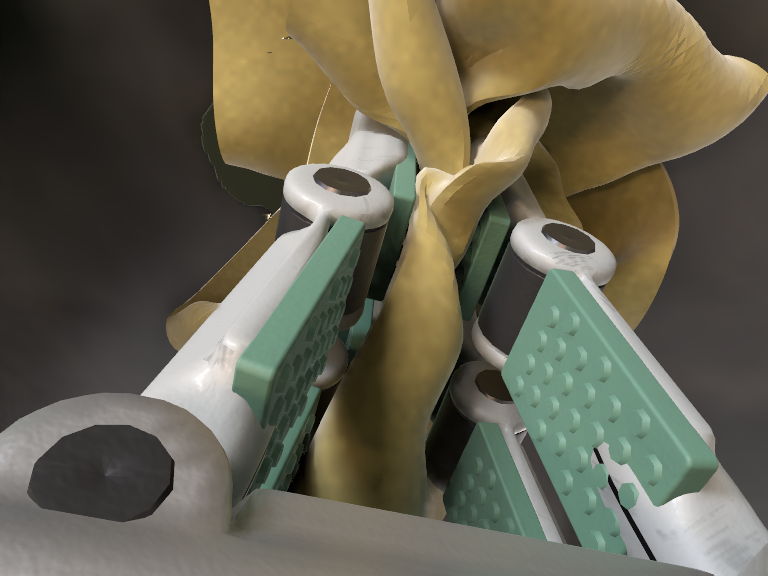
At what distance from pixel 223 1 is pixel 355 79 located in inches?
1.69

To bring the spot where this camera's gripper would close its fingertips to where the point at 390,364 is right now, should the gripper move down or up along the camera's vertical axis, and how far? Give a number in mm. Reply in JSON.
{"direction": "down", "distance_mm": 18}

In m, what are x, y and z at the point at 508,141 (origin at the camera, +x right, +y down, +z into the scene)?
(0.019, -0.023, 0.093)

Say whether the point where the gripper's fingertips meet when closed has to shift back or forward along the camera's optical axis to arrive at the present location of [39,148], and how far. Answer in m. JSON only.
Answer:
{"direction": "forward", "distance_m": 0.032}

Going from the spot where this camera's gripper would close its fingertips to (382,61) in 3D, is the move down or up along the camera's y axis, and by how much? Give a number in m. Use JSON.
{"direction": "up", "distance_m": 0.029}

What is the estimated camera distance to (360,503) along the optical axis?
85 mm

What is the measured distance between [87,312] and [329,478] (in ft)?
0.478

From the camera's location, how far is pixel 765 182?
0.129 metres

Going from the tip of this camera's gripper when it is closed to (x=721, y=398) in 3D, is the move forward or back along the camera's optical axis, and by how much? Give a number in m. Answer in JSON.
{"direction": "forward", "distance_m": 0.040}

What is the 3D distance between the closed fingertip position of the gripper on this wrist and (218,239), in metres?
0.065

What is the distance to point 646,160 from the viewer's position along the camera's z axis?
12.1cm

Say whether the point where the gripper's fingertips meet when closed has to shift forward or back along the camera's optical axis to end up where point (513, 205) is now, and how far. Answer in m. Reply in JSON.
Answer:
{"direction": "back", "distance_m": 0.029}

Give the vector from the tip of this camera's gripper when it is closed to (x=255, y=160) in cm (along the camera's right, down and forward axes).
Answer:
(-3.4, -2.2, 0.8)

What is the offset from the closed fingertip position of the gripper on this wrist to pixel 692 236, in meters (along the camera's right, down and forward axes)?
(0.066, -0.005, 0.011)

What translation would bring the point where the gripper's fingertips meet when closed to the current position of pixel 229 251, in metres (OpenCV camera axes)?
(-0.048, -0.003, 0.041)

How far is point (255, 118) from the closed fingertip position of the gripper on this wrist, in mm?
44

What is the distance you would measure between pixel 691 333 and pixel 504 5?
10.8 centimetres

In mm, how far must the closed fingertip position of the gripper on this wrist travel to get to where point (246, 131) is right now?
44

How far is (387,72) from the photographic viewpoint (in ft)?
0.314

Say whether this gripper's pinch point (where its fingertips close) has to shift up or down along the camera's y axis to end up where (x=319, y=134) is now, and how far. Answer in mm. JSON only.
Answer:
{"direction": "up", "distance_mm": 27}
